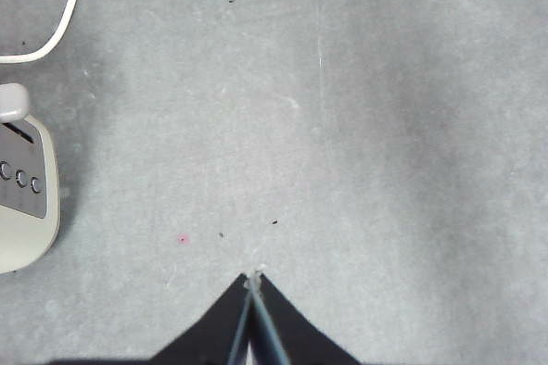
### Is the gripper going to be short of the button near (x=5, y=168) even after moving 3in in the direction it points?
Yes.

### Q: lateral offset of the button near (x=5, y=168) from the end effector's fingertips. Give it in inches.
7.2in left.

